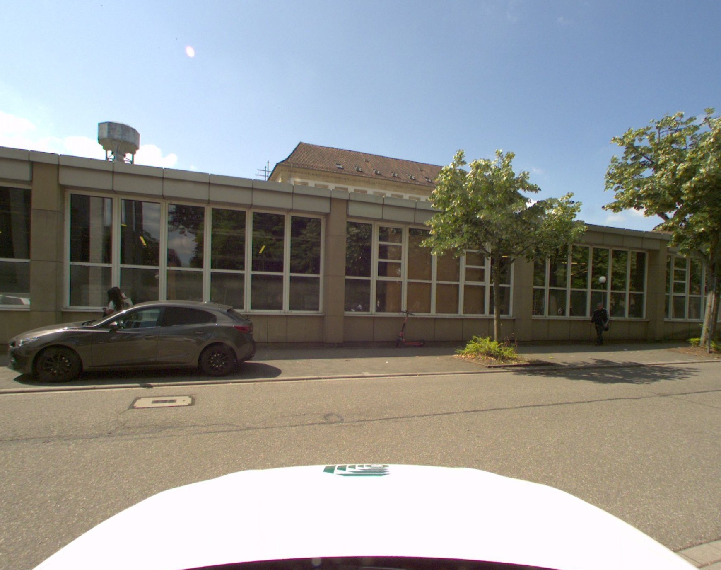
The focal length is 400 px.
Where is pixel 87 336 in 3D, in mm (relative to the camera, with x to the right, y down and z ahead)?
(-4917, 922, 7046)

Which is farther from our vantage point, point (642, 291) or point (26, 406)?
point (642, 291)

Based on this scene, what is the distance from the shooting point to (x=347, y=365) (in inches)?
381

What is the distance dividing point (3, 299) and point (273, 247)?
2135 centimetres

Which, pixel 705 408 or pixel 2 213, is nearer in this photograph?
pixel 705 408

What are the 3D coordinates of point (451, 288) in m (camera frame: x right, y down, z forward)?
(3.32, 0.16, 14.87)

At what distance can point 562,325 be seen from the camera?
16513 mm

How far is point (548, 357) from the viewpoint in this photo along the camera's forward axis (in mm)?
12240

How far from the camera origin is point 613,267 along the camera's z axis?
1789 cm

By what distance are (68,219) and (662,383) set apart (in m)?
14.8

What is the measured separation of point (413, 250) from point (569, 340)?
25.9 ft

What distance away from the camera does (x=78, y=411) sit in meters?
5.29

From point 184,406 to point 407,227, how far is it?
1016 centimetres

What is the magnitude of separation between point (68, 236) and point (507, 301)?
14.7m

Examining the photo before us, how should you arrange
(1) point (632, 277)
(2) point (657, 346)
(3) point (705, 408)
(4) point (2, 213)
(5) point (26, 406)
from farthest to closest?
(1) point (632, 277) → (2) point (657, 346) → (4) point (2, 213) → (3) point (705, 408) → (5) point (26, 406)

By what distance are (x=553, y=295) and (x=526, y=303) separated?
3961mm

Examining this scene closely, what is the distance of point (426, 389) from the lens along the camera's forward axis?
749 cm

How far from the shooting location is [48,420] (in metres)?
4.81

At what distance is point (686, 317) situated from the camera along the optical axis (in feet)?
63.9

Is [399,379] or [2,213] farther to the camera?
[2,213]

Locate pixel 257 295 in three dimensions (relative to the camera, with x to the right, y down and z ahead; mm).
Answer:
(-3204, 328, 12425)

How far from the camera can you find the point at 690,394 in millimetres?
7619

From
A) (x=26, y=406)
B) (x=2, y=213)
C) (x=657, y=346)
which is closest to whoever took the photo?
(x=26, y=406)
